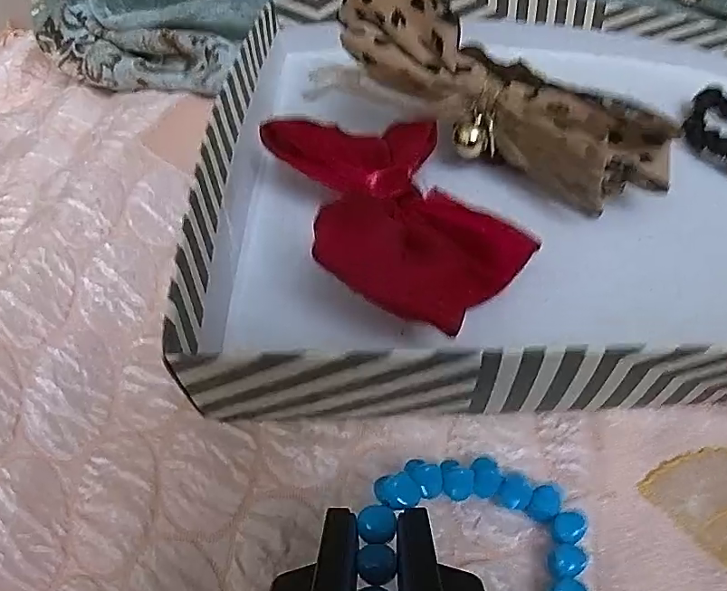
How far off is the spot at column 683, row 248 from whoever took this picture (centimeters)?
Approx. 19.1 cm
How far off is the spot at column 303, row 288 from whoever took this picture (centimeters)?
Approx. 18.8 cm
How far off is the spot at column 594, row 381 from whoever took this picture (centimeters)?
Approx. 13.4 cm
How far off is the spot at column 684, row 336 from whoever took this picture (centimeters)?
Approx. 16.7 cm
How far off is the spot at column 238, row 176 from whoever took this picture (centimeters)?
Approx. 20.8 cm
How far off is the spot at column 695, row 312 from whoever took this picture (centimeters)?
Approx. 17.3 cm
